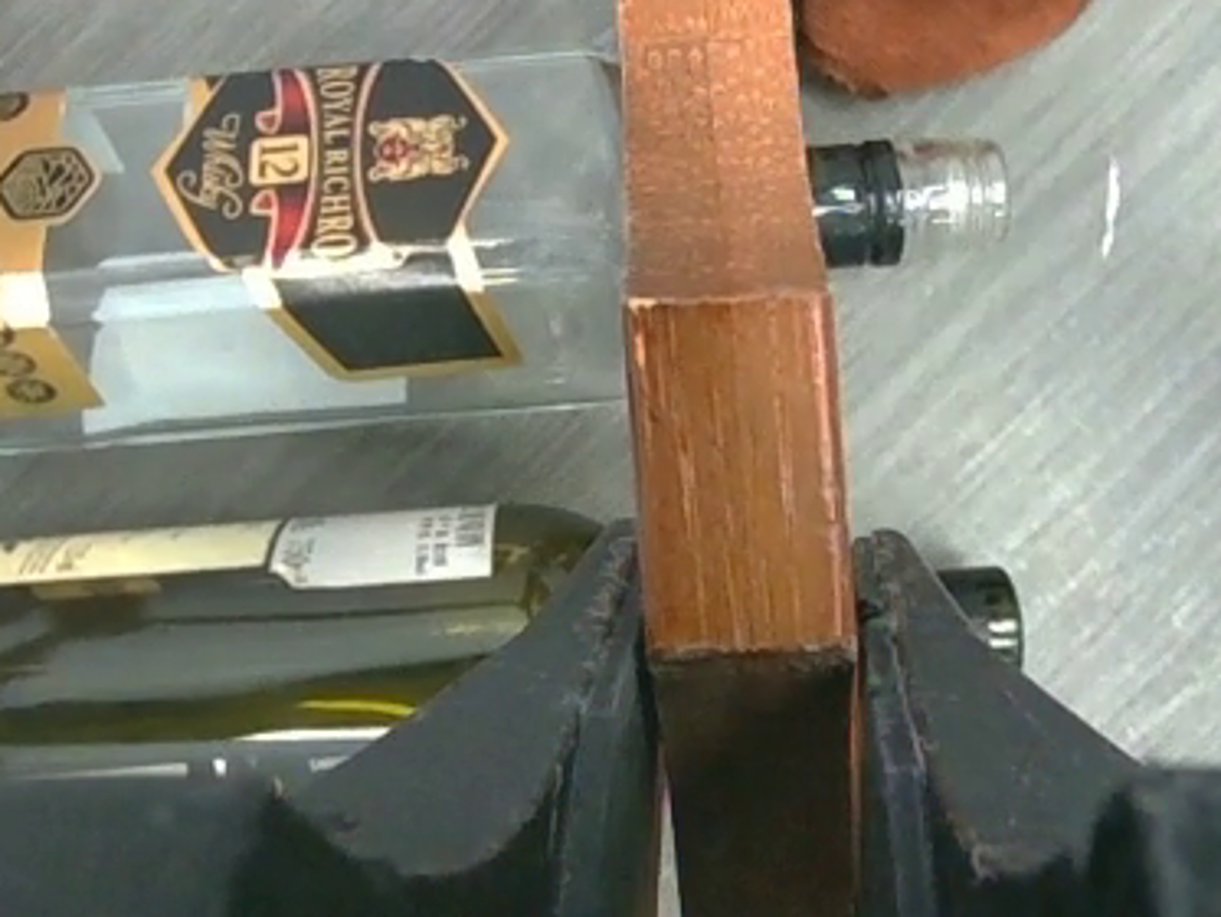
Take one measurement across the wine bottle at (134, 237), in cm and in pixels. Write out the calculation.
Physical size ≈ 7.4 cm
Edge pixels: (121, 86), (151, 435)
Size in pixels = sqrt((151 - 121)^2 + (435 - 86)^2) = 350 px
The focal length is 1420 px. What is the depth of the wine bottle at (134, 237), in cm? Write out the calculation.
Depth = focal length * physical size / size in pixels = 1420 * 7.4 / 350 = 30.0 cm
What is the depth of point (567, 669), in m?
0.101
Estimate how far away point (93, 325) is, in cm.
27.6
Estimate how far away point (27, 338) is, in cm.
27.7
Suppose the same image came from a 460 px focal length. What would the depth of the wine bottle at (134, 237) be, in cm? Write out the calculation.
Depth = focal length * physical size / size in pixels = 460 * 7.4 / 350 = 9.7 cm
